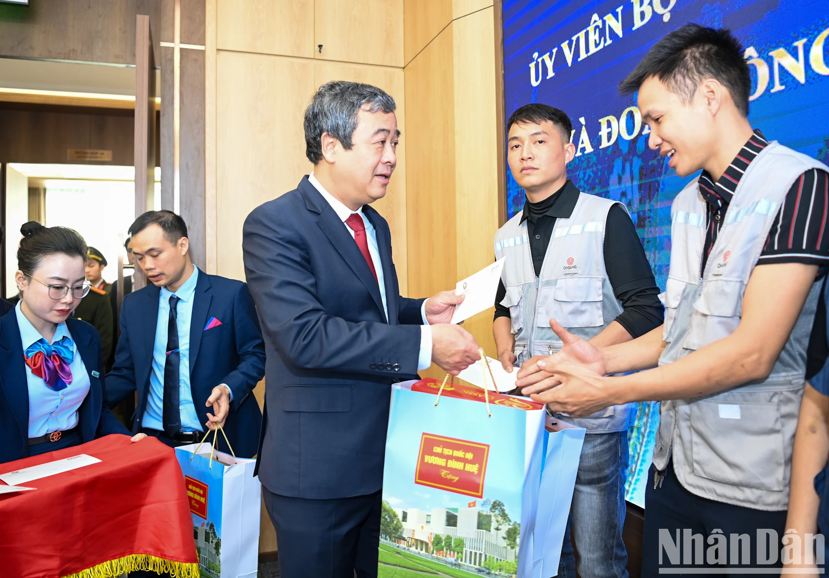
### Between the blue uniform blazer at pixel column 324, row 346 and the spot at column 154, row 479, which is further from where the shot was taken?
The spot at column 154, row 479.

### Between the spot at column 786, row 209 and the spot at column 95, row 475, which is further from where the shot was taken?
The spot at column 95, row 475.

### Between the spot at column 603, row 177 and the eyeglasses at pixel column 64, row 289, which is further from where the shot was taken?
The spot at column 603, row 177.

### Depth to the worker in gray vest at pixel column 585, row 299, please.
6.3 ft.

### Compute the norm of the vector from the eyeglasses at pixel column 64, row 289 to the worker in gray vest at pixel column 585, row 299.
4.1 ft.

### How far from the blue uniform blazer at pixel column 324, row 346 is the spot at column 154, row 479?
2.1 ft.

